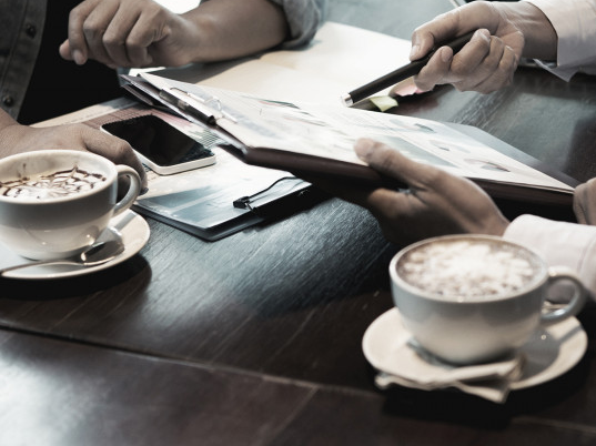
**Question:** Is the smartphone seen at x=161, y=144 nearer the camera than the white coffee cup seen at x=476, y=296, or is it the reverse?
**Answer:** the white coffee cup

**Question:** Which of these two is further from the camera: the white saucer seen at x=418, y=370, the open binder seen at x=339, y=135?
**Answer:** the open binder

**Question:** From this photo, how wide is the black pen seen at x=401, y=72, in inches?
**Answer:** 0.4 in

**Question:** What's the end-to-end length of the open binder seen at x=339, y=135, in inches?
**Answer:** 13.1 in

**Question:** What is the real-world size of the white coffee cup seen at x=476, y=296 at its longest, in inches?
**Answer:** 4.5 in

